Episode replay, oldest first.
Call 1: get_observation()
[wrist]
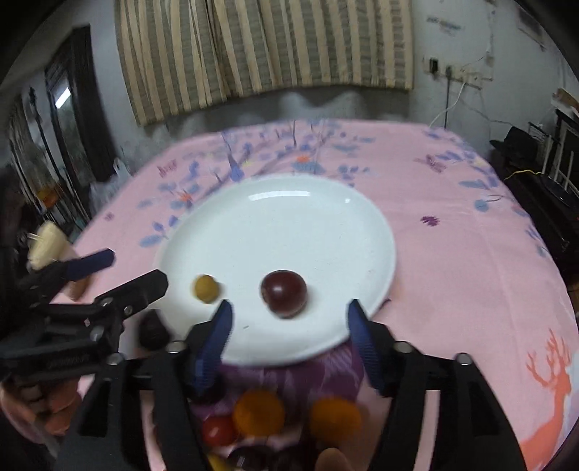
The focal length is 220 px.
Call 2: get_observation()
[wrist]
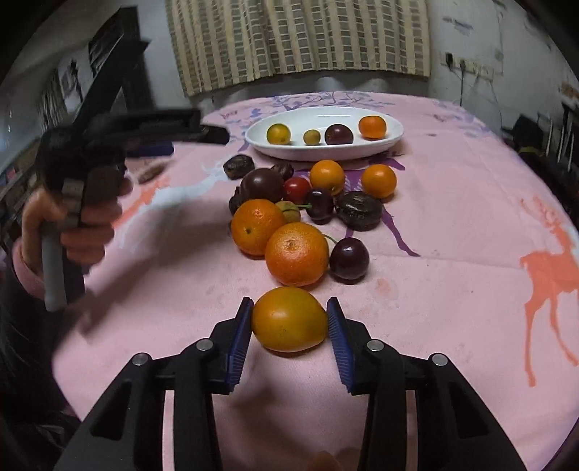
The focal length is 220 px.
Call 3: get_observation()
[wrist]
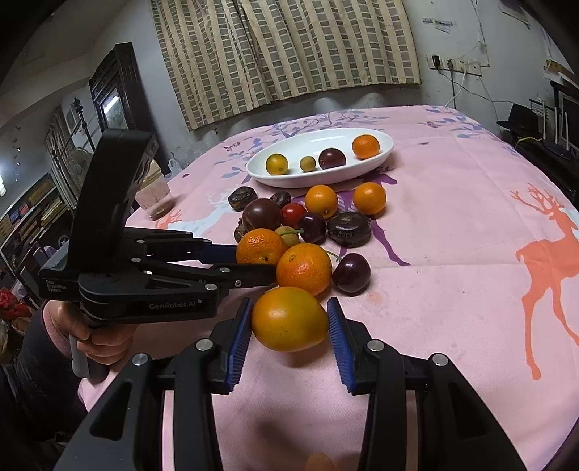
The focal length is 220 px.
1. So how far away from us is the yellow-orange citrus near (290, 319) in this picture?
The camera is 10.2 cm from the yellow-orange citrus near (290, 319).
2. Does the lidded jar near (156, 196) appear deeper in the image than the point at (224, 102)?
no
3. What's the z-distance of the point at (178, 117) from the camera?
126.8 cm, roughly.
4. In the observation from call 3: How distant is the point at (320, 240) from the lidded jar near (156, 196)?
~36.0 cm
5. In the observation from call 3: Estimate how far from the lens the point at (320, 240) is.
21.3 cm from the camera.
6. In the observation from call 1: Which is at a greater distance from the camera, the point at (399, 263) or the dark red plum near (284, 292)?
It's the point at (399, 263).
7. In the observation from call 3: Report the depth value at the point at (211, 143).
Depth: 136.5 cm.
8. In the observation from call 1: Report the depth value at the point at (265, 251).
That's 25.0 cm.
